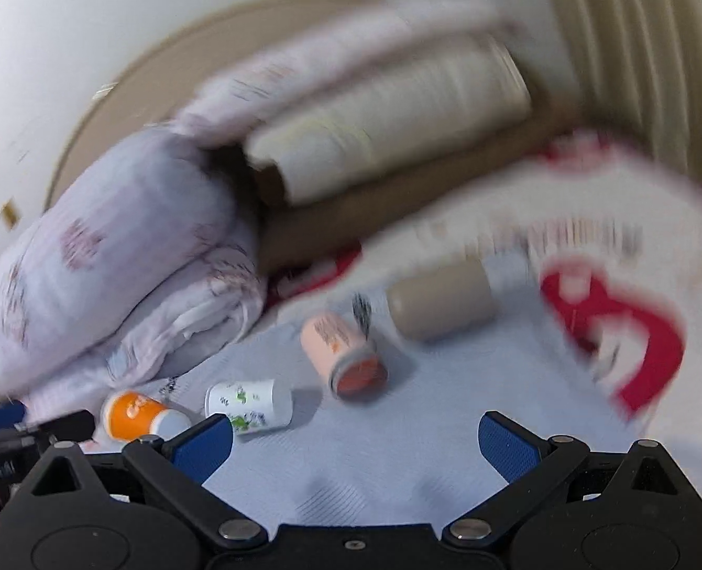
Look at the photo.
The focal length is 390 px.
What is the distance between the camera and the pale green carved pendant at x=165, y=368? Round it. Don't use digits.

Not in view

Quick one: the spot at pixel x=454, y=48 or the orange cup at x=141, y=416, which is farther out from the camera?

The spot at pixel x=454, y=48

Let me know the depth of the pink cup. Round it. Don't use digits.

Thirty-six centimetres

